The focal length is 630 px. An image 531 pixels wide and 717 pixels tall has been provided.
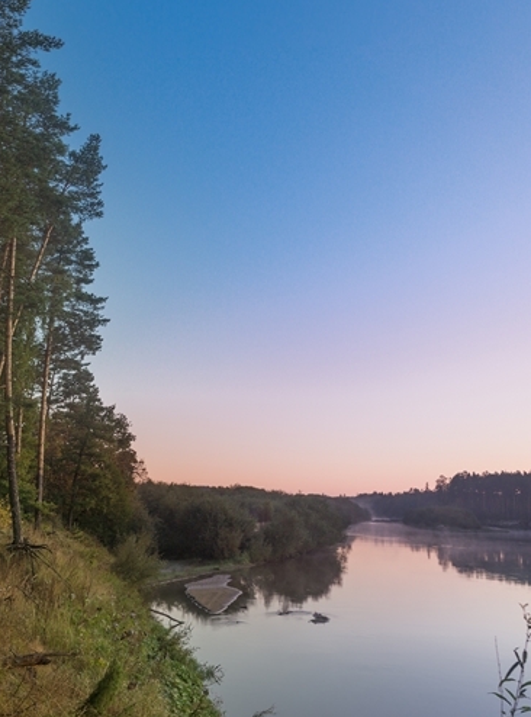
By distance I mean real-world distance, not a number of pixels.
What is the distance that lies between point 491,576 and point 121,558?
26912 millimetres

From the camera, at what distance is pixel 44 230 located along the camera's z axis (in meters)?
21.1

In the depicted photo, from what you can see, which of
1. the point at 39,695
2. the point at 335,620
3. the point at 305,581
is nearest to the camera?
the point at 39,695

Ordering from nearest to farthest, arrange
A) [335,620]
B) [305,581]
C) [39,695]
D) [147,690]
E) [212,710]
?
[39,695]
[147,690]
[212,710]
[335,620]
[305,581]

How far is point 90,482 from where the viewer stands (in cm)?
3026

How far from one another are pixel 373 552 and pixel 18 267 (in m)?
46.0

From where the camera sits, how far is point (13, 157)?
45.5 ft

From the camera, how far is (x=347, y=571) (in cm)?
4158

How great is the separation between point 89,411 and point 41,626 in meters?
22.7

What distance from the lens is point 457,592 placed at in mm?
33249

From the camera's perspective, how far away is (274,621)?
75.3 feet

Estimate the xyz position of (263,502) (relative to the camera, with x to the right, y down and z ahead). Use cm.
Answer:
(-50, 1275, 5611)

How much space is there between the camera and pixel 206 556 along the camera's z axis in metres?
40.4

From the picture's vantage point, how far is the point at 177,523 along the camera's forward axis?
41436 millimetres

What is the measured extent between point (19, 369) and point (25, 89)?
8.58 metres

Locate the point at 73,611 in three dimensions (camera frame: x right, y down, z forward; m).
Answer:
(-3.32, 4.31, 10.59)

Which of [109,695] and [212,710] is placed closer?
[109,695]

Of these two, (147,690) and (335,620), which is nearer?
(147,690)

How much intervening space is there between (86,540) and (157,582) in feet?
15.1

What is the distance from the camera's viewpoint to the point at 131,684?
801cm

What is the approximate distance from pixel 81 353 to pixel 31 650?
23.2 m

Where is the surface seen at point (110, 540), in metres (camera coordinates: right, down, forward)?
(-7.80, 9.01, 30.89)
